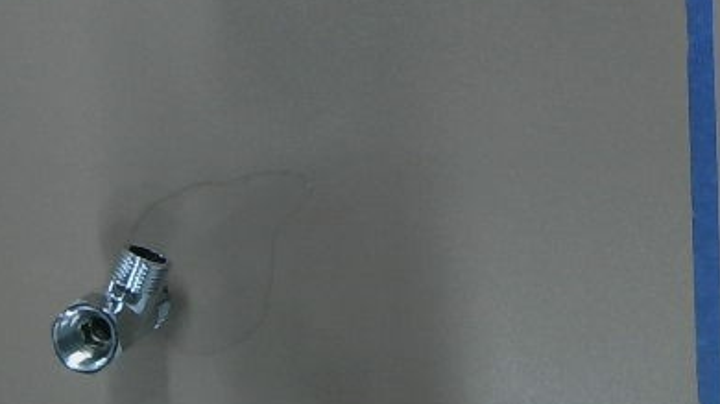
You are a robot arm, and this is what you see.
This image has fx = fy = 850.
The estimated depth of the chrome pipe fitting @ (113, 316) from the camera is 0.30 m.
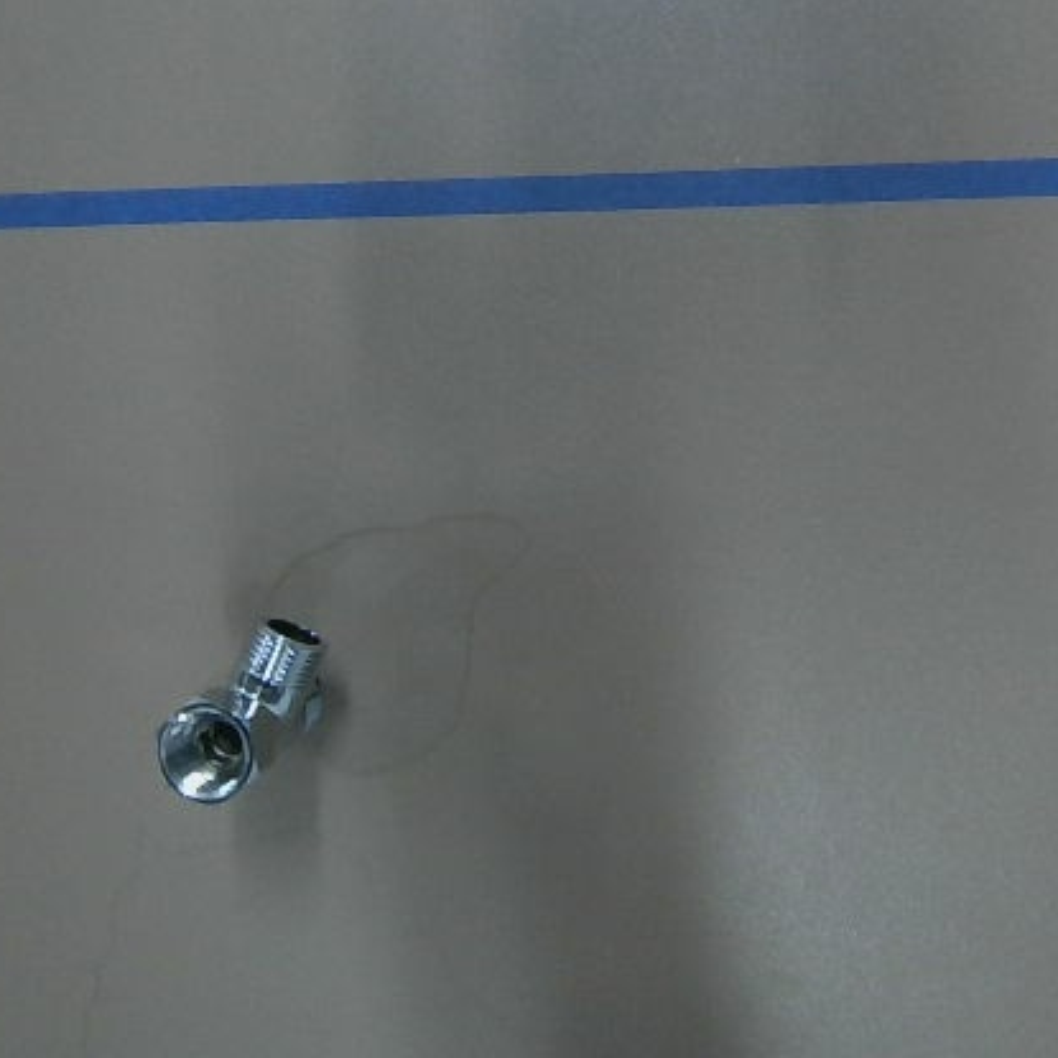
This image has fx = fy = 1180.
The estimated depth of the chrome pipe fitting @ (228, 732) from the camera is 0.30 m.
